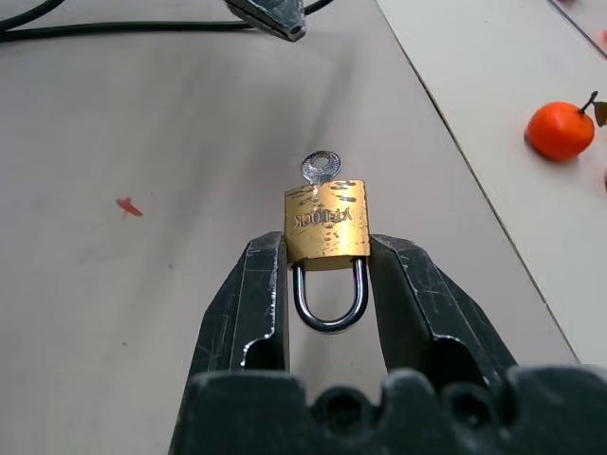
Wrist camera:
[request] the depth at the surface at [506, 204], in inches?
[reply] Roughly 9 in from the viewpoint.
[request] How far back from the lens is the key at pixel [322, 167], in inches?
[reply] That's 5 in.
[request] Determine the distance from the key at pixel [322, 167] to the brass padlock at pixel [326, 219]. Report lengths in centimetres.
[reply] The distance is about 3 cm.
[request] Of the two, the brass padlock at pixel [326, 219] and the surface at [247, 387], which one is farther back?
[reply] That's the brass padlock at pixel [326, 219].
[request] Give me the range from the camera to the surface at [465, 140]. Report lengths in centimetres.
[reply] Estimated at 24 cm.
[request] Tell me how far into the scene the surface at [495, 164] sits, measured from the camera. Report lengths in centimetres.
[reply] 24 cm, roughly.
